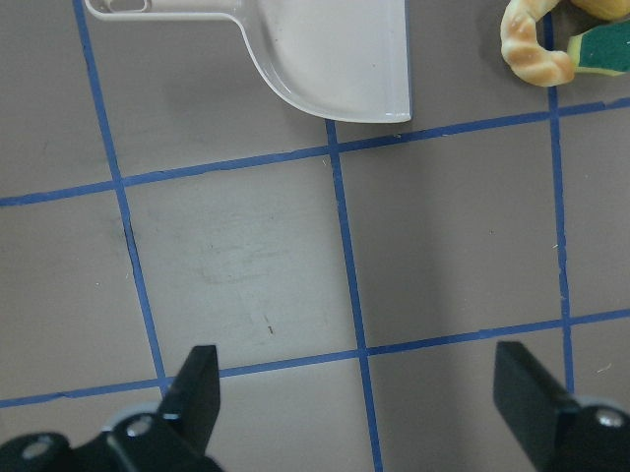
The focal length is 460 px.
The gap from the gripper tips to the beige plastic dustpan @ [331, 56] is around 0.385 m.
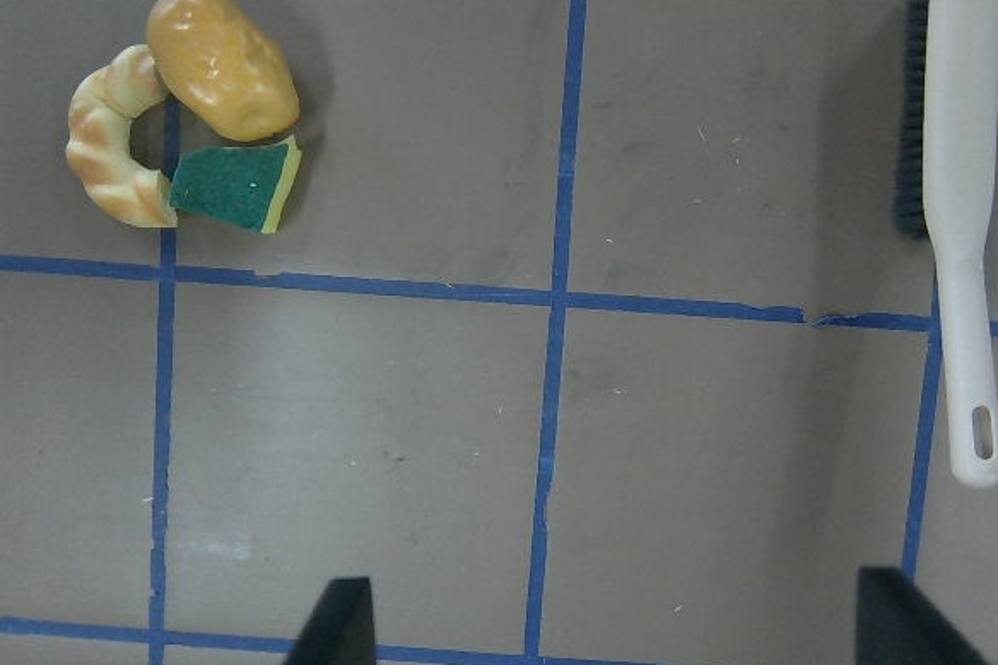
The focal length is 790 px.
The gap from the gripper tips to the brush handle @ [966, 2] is around 0.401 m.
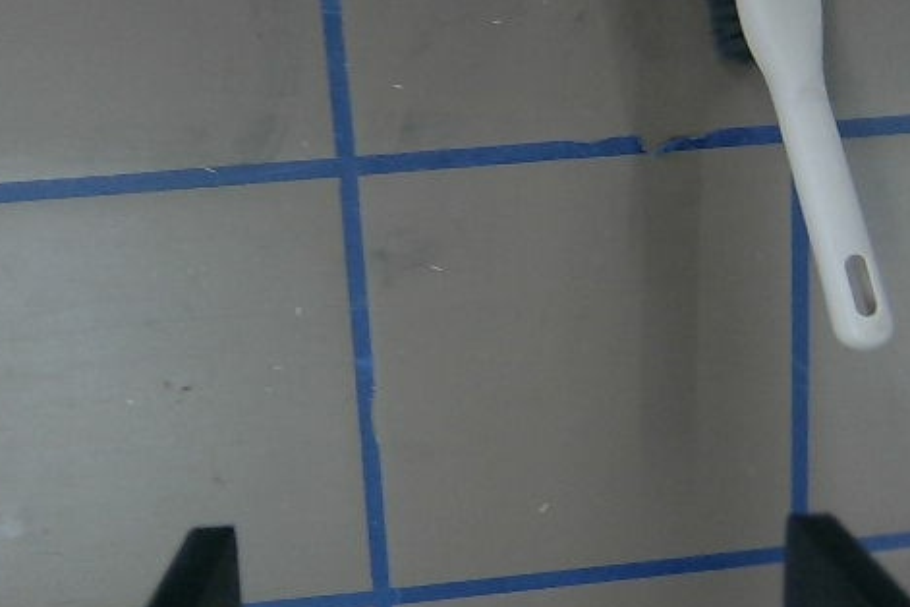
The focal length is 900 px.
The gap from the gripper tips to the brush handle @ [856, 302] is around 0.293 m.
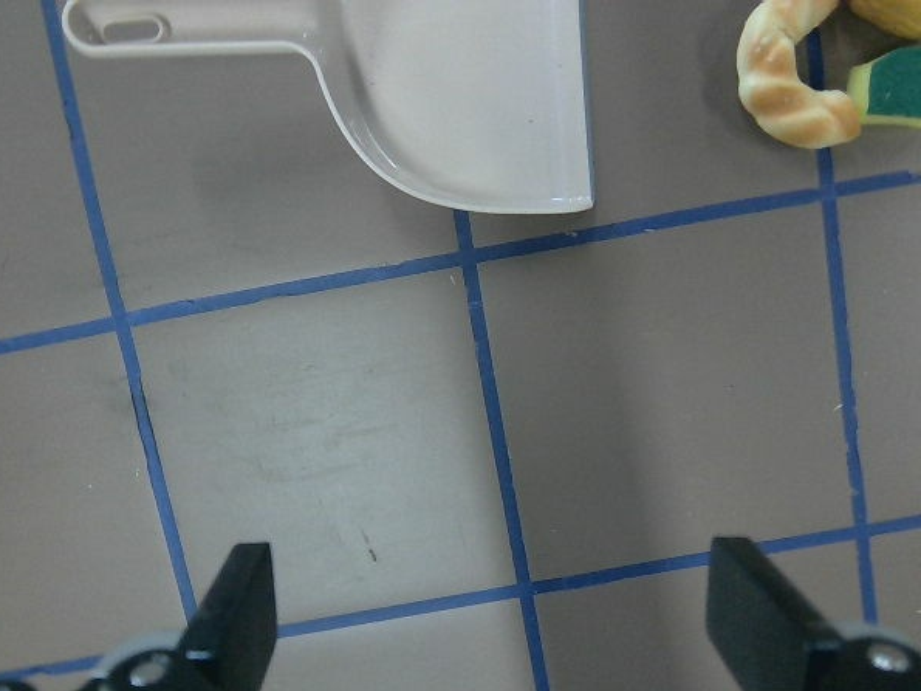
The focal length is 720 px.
The gap from the gripper tips to the beige plastic dustpan @ [458, 96] is around 0.366 m.
